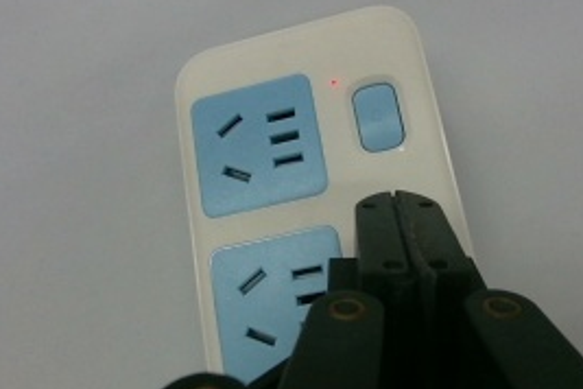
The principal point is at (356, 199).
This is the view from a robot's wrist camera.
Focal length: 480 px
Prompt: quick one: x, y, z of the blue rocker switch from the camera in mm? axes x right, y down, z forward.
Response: [6, -22, 124]

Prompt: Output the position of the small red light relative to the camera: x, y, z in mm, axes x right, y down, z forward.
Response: [-6, -32, 128]

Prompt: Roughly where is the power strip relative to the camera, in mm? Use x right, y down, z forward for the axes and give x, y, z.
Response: [-11, -11, 124]

